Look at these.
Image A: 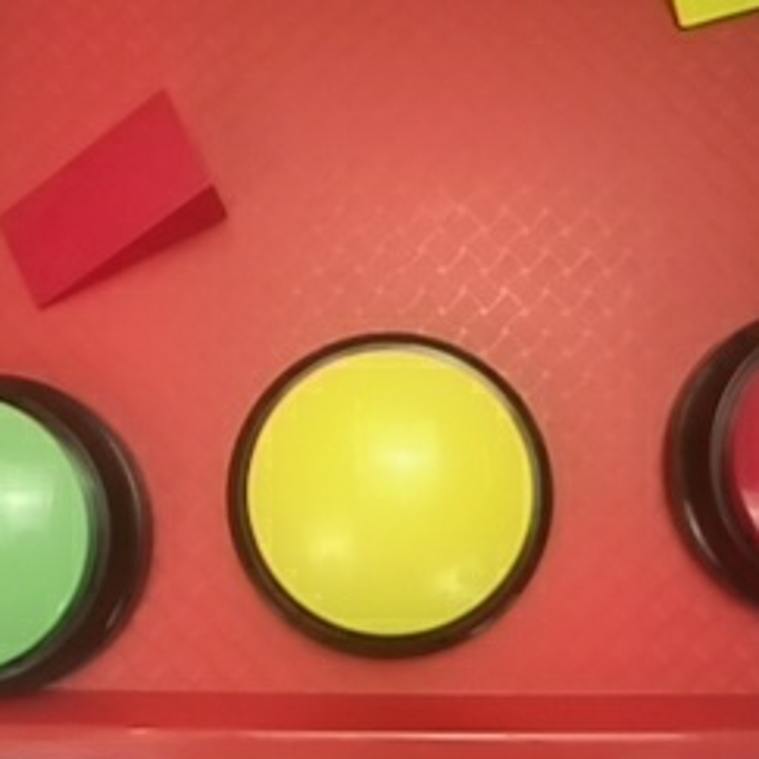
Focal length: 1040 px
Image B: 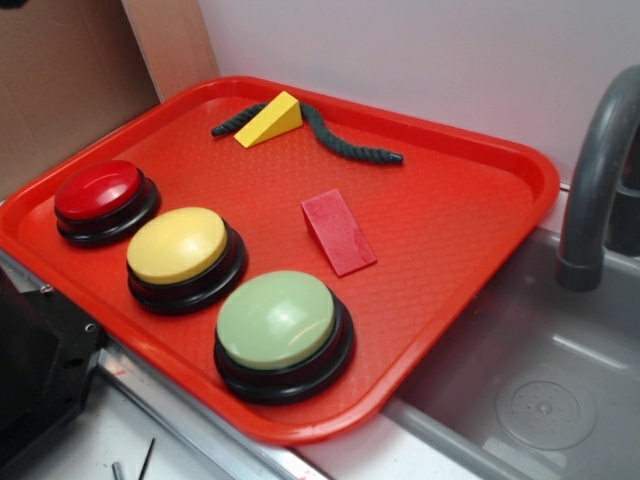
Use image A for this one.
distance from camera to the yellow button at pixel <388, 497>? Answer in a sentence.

The yellow button at pixel <388, 497> appears at a camera distance of 0.256 meters.

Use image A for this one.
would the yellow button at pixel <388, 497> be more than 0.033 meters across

yes

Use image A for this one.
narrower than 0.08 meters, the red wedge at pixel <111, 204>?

yes

